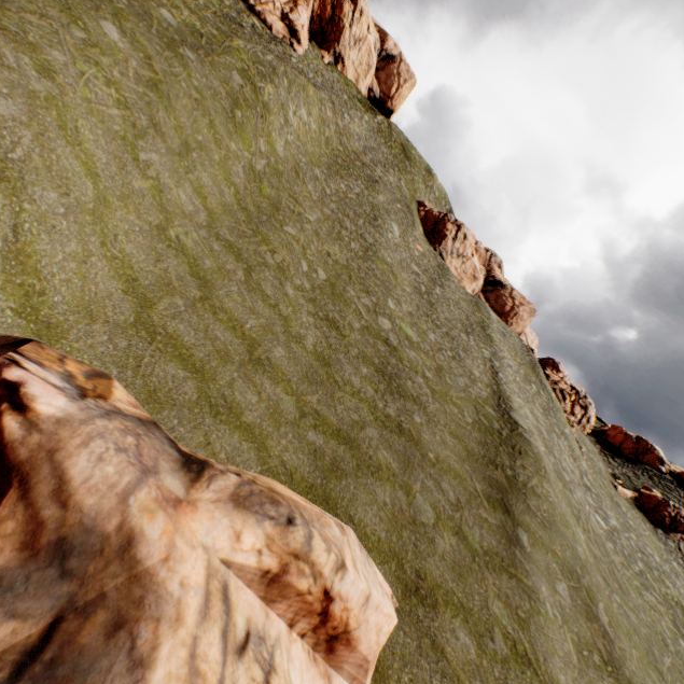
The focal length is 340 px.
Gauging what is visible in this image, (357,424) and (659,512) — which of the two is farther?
(659,512)

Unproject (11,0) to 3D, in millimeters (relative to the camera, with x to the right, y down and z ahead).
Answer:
(-10772, -11125, 11188)

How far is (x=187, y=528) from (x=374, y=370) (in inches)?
570

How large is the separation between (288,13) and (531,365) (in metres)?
58.7

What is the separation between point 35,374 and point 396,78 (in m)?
77.9

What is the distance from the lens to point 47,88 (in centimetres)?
1034

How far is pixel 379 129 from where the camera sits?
5785 centimetres

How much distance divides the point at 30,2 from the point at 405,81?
68175mm

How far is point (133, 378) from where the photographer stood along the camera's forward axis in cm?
965

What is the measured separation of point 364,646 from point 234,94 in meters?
28.0

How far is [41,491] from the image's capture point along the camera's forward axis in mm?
4669

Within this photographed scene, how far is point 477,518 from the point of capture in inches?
632

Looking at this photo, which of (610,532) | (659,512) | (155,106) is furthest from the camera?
(659,512)

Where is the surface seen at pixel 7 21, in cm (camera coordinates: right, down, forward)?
(-1016, -974, 1042)

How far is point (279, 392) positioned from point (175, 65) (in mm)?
18107

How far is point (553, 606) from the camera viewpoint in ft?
49.5

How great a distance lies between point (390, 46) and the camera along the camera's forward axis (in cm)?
6151

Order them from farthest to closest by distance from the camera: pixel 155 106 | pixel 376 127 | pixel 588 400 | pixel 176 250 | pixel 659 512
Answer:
pixel 376 127, pixel 588 400, pixel 659 512, pixel 155 106, pixel 176 250

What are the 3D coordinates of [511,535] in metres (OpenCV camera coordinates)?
(8.03, 9.21, 16.41)

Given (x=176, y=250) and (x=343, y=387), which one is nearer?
(x=176, y=250)

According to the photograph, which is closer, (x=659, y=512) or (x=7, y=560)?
(x=7, y=560)

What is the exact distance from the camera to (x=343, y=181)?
3516 centimetres

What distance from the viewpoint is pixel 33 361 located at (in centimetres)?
599
